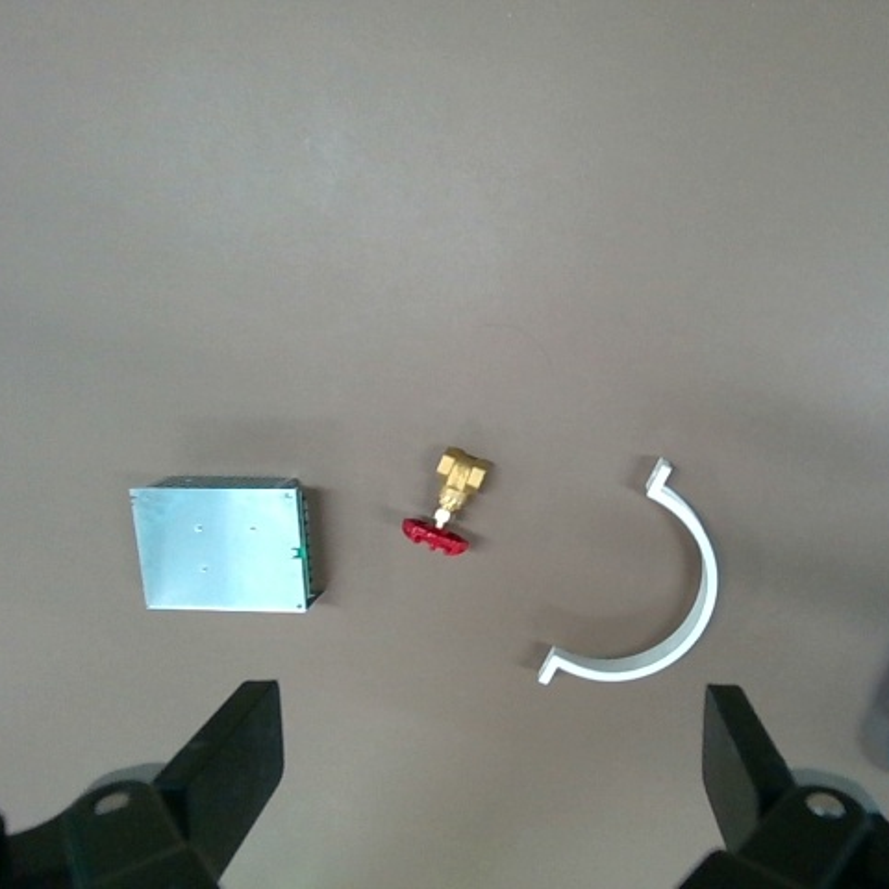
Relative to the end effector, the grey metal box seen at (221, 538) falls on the left.
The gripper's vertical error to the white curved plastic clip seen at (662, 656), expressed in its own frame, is 129 millimetres down.
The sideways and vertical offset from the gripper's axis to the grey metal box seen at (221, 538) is 229 millimetres left and 35 millimetres down.
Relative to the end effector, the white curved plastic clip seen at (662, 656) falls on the right.
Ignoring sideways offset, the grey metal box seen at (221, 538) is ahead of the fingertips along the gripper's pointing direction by 374 millimetres.
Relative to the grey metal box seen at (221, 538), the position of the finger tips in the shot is lower.
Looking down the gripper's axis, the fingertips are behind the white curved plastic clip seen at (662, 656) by 380 millimetres.
